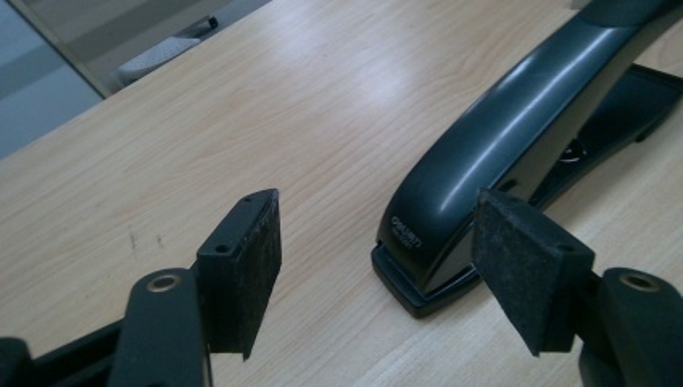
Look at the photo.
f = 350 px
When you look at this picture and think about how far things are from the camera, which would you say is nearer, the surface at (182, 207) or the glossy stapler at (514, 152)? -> the glossy stapler at (514, 152)
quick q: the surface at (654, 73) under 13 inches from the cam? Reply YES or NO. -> YES
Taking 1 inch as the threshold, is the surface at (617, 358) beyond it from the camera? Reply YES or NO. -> YES
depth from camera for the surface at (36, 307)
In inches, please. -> 10.8 inches
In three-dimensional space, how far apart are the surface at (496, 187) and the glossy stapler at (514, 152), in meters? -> 0.017 meters
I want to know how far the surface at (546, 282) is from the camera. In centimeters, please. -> 7.1 centimeters
